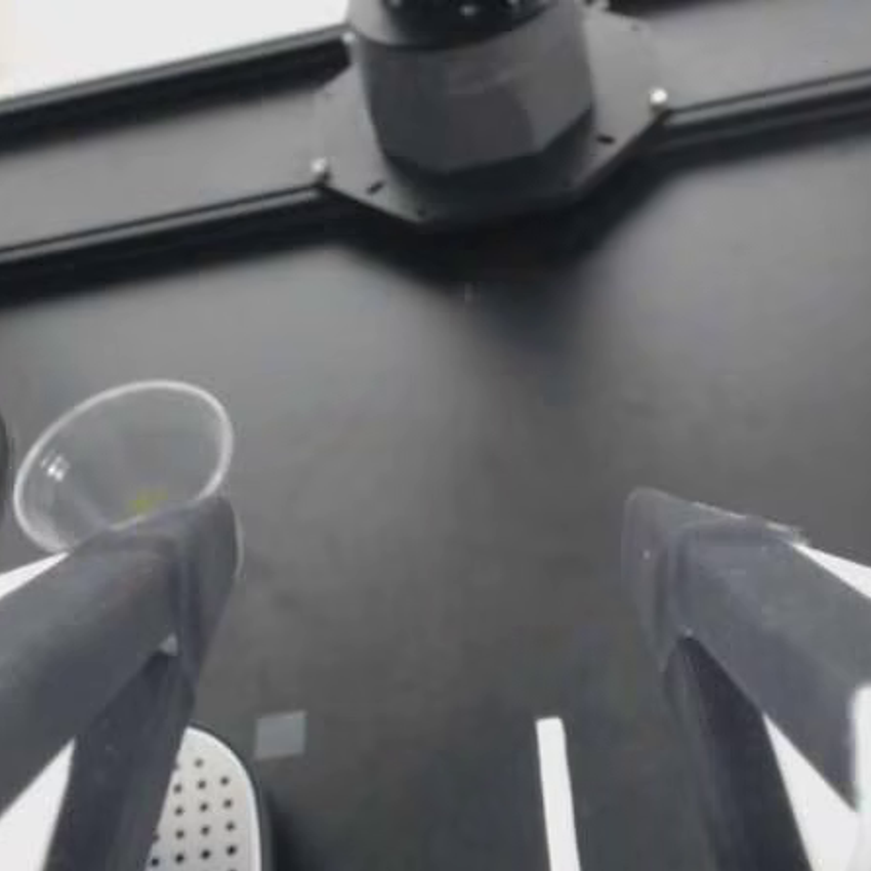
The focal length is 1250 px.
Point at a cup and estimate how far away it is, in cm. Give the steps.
Pixel: (129, 459)
Edge pixels: (15, 492), (230, 419)
Apparent size = sqrt((230 - 15)^2 + (492 - 419)^2) = 227 px
True size ≈ 9.3 cm
Depth = focal length * true size / apparent size = 1250 * 9.3 / 227 = 51.2 cm
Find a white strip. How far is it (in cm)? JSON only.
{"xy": [555, 809], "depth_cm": 45.1}
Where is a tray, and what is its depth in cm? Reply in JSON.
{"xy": [209, 850], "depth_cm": 43.2}
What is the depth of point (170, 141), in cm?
77.1
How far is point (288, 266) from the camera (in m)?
0.674
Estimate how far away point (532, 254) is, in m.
0.640
